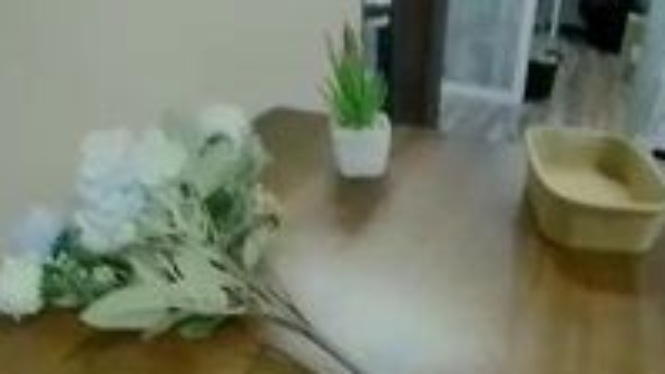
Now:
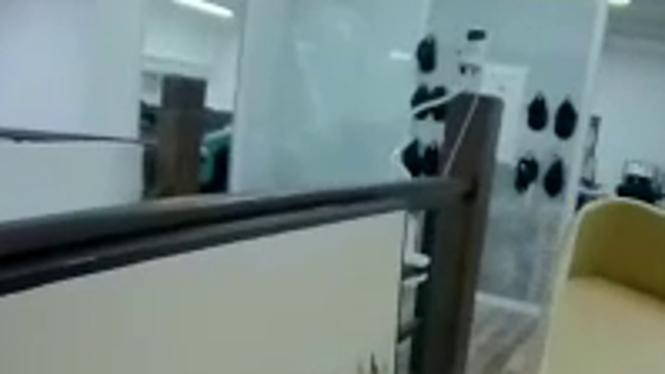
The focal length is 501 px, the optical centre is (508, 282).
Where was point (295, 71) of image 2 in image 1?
out of view
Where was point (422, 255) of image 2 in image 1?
out of view
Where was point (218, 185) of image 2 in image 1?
out of view
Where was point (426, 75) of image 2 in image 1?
out of view
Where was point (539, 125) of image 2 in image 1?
out of view
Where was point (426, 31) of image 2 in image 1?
out of view
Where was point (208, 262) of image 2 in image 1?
out of view
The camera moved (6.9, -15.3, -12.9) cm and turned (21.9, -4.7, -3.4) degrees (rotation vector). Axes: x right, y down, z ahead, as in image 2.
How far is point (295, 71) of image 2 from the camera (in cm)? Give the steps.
In image 1: out of view, so can't triangulate
Depth ≈ 366.2 cm
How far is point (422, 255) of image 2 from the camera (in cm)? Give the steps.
In image 1: out of view, so can't triangulate
Depth ≈ 132.9 cm
